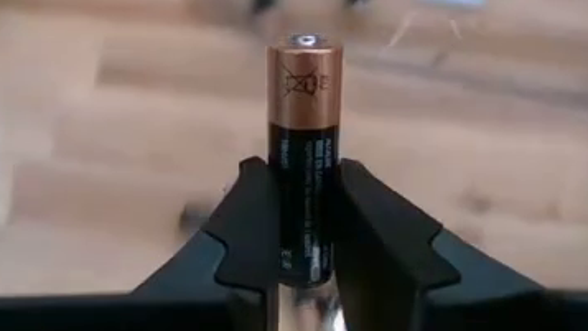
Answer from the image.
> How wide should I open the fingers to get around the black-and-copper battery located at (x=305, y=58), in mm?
Around 13 millimetres.
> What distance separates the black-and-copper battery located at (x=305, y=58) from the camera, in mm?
Around 92 millimetres.
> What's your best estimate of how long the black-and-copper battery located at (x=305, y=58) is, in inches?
Around 1.8 inches.
